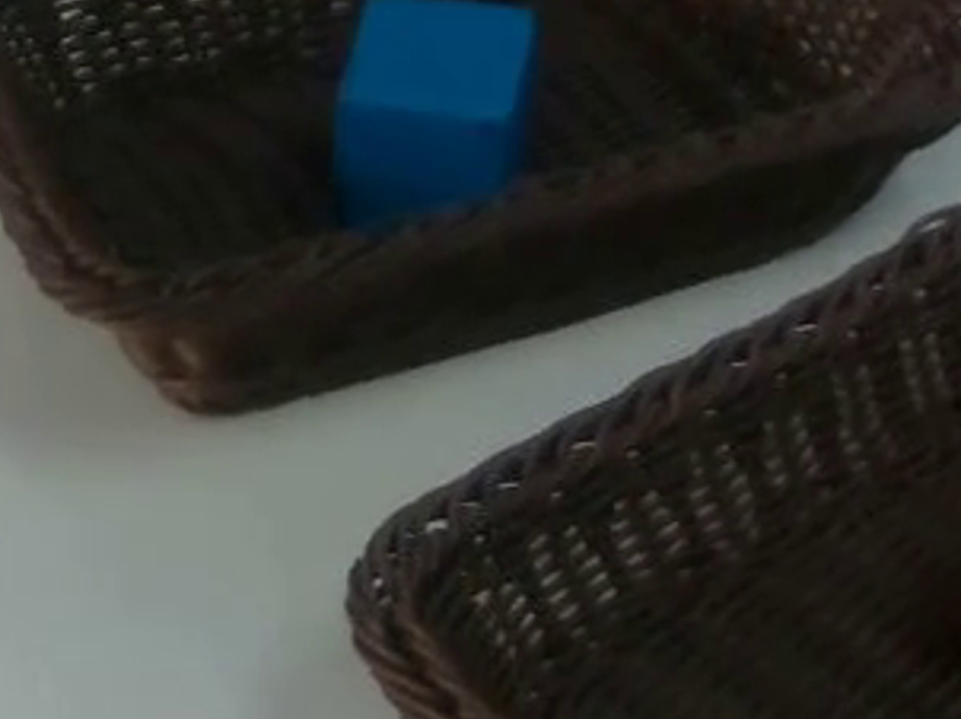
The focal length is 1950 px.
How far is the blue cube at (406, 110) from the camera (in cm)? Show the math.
Physical size ≈ 5.3 cm
Edges: (339, 104), (526, 123)
Size in pixels = sqrt((526 - 339)^2 + (123 - 104)^2) = 188 px
Distance = focal length * physical size / size in pixels = 1950 * 5.3 / 188 = 55.0 cm
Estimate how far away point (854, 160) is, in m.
0.546
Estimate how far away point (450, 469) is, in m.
0.547
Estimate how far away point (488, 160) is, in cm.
55.0
